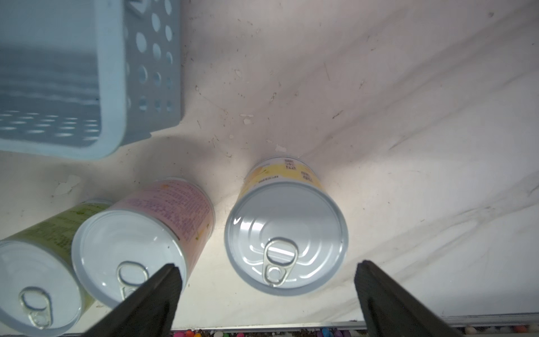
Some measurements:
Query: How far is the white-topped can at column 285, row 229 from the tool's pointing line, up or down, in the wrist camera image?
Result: Approximately 0.1 inches up.
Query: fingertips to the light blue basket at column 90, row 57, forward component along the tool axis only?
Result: Estimated 4.2 inches.
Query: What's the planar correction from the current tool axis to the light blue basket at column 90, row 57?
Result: You'd move 5.6 inches to the left and 3.6 inches up.
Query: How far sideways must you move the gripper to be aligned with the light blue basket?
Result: I'd say 5.6 inches to the left.
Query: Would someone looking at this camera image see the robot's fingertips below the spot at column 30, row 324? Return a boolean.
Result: False.
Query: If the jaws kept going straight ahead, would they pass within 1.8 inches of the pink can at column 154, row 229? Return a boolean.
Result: False
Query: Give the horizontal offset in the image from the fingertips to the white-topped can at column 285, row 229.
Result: Probably 0.4 inches to the right.
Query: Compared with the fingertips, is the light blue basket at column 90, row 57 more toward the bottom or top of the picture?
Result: The light blue basket at column 90, row 57 is nearer the top of the picture than the fingertips.
